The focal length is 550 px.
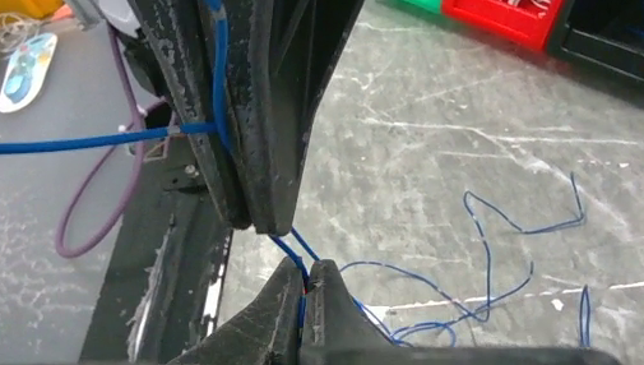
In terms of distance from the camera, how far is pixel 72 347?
465 millimetres

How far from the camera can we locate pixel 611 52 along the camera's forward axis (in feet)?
1.432

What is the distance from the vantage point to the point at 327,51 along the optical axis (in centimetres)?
12.5

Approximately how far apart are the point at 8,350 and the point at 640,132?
1.845ft

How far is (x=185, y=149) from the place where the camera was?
57.2 cm

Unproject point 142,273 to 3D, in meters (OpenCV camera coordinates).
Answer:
(-0.159, 0.081, 0.490)

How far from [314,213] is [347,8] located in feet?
1.178

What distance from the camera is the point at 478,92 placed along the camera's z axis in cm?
51.0

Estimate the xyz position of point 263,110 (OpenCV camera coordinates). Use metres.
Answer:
(-0.010, -0.013, 0.100)

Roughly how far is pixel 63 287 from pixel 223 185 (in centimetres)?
46.8

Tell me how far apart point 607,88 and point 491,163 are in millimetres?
122

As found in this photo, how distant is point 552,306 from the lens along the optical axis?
14.40 inches

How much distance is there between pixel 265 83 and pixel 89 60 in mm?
744

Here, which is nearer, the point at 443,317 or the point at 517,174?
the point at 443,317

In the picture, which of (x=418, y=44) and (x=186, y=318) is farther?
(x=418, y=44)

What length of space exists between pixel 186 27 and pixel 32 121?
0.707 m

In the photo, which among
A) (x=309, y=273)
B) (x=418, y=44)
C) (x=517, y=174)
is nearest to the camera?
(x=309, y=273)

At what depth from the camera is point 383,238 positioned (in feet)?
1.449

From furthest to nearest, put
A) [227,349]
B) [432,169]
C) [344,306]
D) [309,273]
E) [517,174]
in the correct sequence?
[432,169], [517,174], [309,273], [344,306], [227,349]

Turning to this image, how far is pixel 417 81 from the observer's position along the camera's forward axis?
0.544 m

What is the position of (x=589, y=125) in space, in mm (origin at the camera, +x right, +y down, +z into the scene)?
(219, -46, 448)

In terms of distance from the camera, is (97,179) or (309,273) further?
(97,179)

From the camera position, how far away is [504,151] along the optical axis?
459mm
